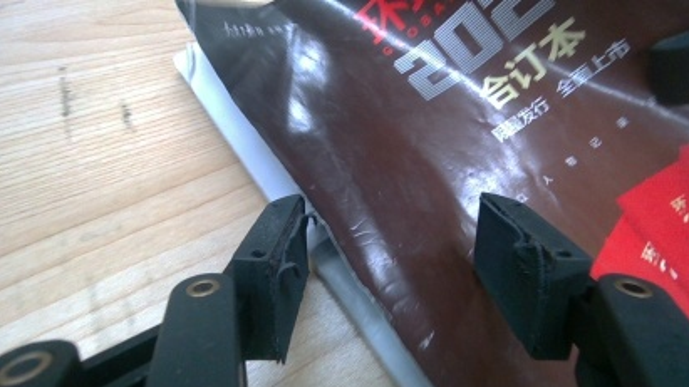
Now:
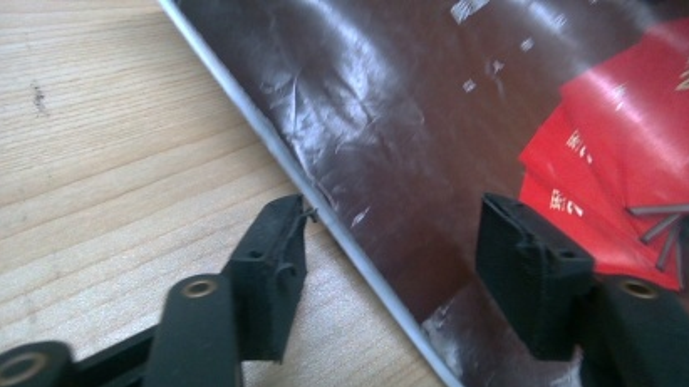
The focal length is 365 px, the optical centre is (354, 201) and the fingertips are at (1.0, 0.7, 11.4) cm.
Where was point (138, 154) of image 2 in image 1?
[213, 166]
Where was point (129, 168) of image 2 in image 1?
[208, 179]
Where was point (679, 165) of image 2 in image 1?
out of view
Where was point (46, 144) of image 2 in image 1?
[134, 158]
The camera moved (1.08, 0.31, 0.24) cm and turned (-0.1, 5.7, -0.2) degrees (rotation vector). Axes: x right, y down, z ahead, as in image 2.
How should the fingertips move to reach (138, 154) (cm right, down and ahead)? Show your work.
Match in image 1: (213, 166)
Lens distortion: small
Without the rotation = (213, 166) rotated by (0.1, -5.7, 0.2) degrees = (170, 163)
Shift in x = 170 - 138 = 32 px
Pixels from centre = 170 - 354 = -184 px
Depth = (focal length · move right - pixels from centre · move ahead) / shift = (365 · 1.08 - (-184) · 0.24) / 32 = (394.2 - (-44.16)) / 32 = 438.36 / 32 = 13.7 cm
Right of the camera = (x - centre x) · depth / focal length = (138 - 354) · 13.7 / 365 = -8.1 cm
Down from the camera = (y - centre y) · depth / focal length = (154 - 201) · 13.7 / 365 = -1.8 cm
Offset = (right, down, depth) - fingertips = (-8.1, -1.8, 13.7) - (1.0, 0.7, 11.4) = (-9.1, -2.5, 2.3) cm
Is that point where the fingertips would close? no
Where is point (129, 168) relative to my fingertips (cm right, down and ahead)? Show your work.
Match in image 1: (208, 179)
Lens distortion: small
Without the rotation = (208, 179) rotated by (0.1, -5.7, 0.2) degrees = (164, 177)
Shift in x = 164 - 129 = 35 px
Pixels from centre = 164 - 354 = -190 px
Depth = (focal length · move right - pixels from centre · move ahead) / shift = (365 · 1.08 - (-190) · 0.24) / 35 = (394.2 - (-45.6)) / 35 = 439.8 / 35 = 12.6 cm
Right of the camera = (x - centre x) · depth / focal length = (129 - 354) · 12.6 / 365 = -7.8 cm
Down from the camera = (y - centre y) · depth / focal length = (168 - 201) · 12.6 / 365 = -1.1 cm
Offset = (right, down, depth) - fingertips = (-7.8, -1.1, 12.6) - (1.0, 0.7, 11.4) = (-8.8, -1.8, 1.2) cm
Is that point where the fingertips would close? no
